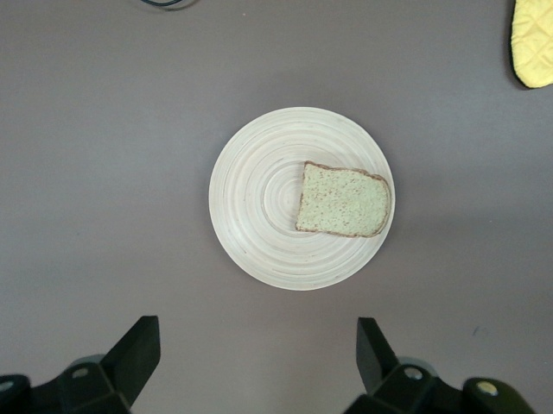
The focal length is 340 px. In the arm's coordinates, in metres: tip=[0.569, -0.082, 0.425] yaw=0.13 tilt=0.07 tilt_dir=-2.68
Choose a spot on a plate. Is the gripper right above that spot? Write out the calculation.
Plate: at (257, 170)
Where the gripper would land: (289, 220)
Gap right in the picture: about -0.051 m
Gap up in the picture: about 0.086 m
Picture right, in the arm's axes = (cos(yaw), sin(yaw)) = (cos(0.13), sin(0.13)) = (0.992, 0.130)
Picture up, in the arm's axes = (-sin(yaw), cos(yaw)) = (-0.130, 0.992)
Move = gap right * picture right + gap up * picture up = -0.051 * (0.992, 0.130) + 0.086 * (-0.130, 0.992) = (-0.062, 0.079) m
Target = tip + move = (0.569, -0.082) + (-0.062, 0.079) = (0.507, -0.003) m
Distance to move = sqrt((-0.062)^2 + 0.079^2) = 0.100 m
Lined up (within 0.02 m)? 0.100 >= 0.02, so no
